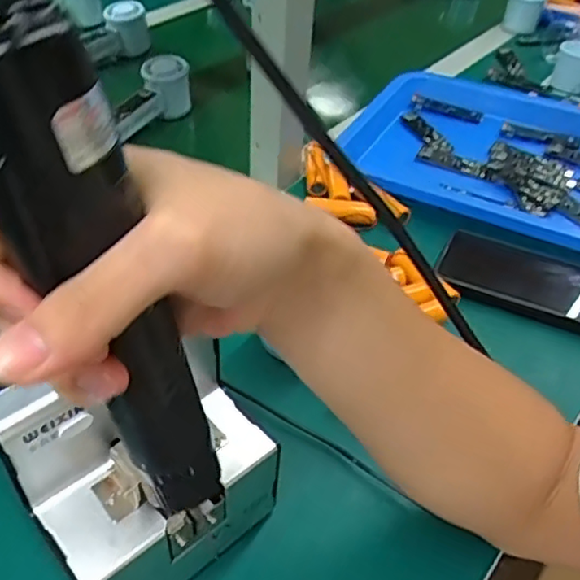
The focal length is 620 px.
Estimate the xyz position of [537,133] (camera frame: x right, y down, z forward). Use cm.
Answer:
(29.7, -18.9, 76.4)

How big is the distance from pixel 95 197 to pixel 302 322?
10.1 cm

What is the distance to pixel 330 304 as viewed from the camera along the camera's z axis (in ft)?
0.81

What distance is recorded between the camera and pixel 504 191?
665 mm

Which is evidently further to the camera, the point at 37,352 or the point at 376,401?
the point at 376,401

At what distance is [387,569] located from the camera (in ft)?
1.28

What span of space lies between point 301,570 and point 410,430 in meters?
0.15

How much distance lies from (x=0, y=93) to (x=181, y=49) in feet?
4.00

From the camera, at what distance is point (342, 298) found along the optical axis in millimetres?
246

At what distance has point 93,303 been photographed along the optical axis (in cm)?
16.4

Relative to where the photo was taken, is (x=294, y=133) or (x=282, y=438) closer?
(x=282, y=438)

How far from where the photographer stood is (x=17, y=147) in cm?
15.6

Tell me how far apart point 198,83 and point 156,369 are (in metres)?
1.08

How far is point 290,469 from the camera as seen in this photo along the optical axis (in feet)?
1.39

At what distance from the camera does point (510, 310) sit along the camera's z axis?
1.774ft

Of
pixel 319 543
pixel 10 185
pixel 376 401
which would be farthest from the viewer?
pixel 319 543

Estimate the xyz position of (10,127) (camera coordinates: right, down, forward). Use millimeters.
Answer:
(-70, -41, 152)

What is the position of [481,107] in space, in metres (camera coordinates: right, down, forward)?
(0.241, -0.230, 0.799)

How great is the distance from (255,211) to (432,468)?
6.84 inches

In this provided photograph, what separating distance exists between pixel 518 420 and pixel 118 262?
0.781 feet

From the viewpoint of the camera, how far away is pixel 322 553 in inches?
15.56

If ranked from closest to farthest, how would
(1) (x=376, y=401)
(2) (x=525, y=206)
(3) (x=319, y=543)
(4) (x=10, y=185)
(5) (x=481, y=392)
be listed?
(4) (x=10, y=185), (1) (x=376, y=401), (5) (x=481, y=392), (3) (x=319, y=543), (2) (x=525, y=206)

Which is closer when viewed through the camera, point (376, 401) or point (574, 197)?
point (376, 401)
